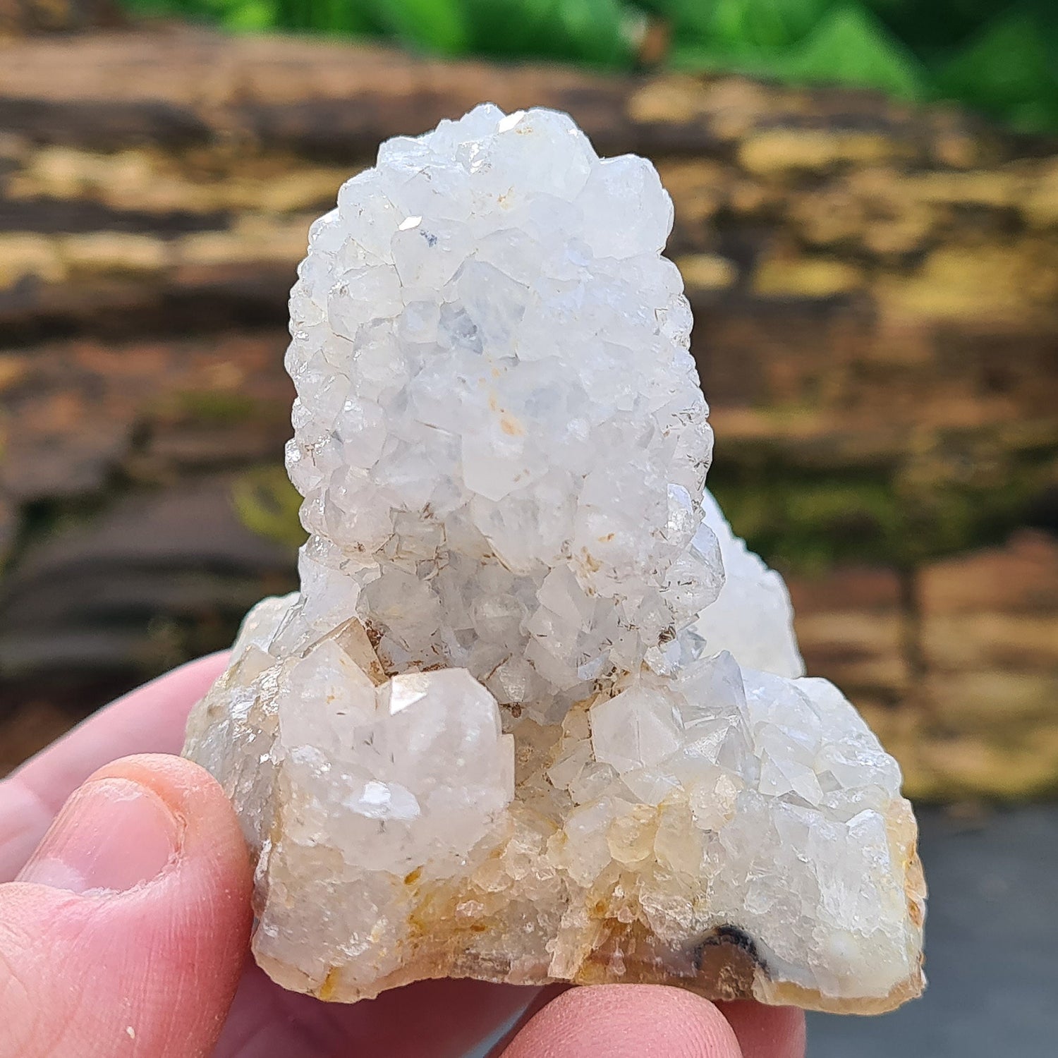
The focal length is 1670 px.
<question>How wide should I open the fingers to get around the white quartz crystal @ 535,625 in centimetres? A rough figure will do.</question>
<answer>5 cm.</answer>
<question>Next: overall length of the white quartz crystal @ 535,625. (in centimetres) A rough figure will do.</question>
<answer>7 cm.</answer>
